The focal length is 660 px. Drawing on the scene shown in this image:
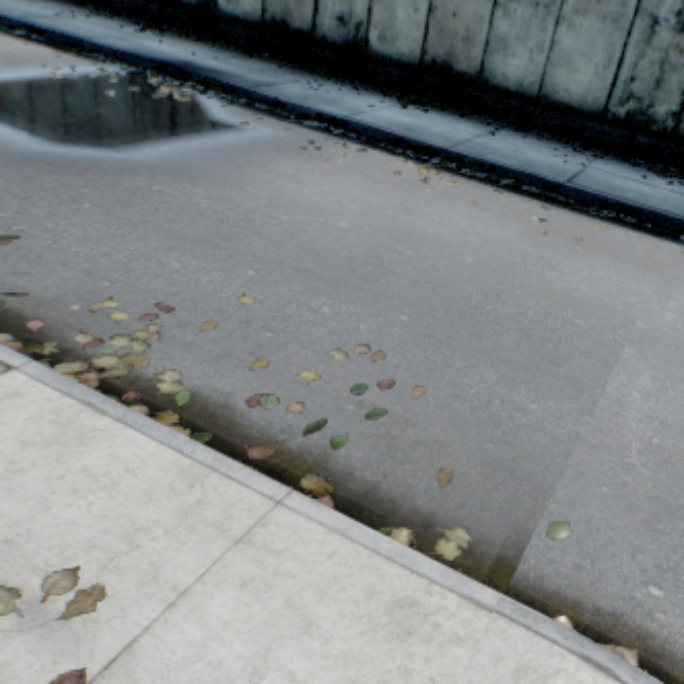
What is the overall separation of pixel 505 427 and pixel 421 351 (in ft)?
3.45

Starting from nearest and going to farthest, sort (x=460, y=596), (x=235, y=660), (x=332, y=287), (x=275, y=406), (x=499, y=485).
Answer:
(x=235, y=660) → (x=460, y=596) → (x=499, y=485) → (x=275, y=406) → (x=332, y=287)

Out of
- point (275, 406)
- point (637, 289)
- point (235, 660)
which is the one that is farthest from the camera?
point (637, 289)

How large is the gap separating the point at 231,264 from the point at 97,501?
3.28 metres

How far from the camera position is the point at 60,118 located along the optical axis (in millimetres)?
9369

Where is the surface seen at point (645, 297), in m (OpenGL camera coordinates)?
(3.23, 0.45, -6.73)

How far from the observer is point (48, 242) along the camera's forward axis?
6083 millimetres

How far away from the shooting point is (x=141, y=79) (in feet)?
39.6

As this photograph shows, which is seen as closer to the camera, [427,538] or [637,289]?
[427,538]

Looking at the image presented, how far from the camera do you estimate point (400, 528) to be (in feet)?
11.5

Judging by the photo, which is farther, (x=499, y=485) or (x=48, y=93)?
(x=48, y=93)

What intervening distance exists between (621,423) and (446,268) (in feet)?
8.70

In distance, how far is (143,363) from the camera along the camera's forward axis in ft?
15.2

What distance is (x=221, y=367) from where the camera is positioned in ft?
15.4

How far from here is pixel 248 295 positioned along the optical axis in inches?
223

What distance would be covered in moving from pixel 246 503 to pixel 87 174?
219 inches

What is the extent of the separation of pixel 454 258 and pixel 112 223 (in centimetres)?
336

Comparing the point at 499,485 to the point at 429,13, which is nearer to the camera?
the point at 499,485

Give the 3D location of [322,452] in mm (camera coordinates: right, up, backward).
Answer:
(-103, -685, -4004)

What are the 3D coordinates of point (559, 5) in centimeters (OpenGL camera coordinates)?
(373, 564, -1136)

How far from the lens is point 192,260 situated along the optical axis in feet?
20.1

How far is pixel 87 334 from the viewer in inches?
191

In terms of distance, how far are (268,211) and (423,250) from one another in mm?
1748
